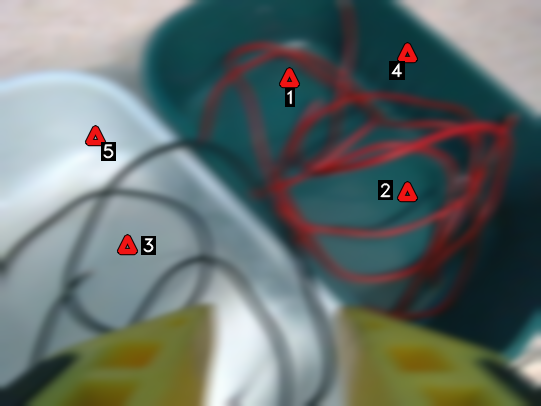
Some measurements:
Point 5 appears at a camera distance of 0.20 m.
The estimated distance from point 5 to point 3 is 0.07 m.
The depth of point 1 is 0.26 m.
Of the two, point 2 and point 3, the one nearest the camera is point 3.
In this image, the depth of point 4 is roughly 0.22 m.
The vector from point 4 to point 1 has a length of 0.09 m.
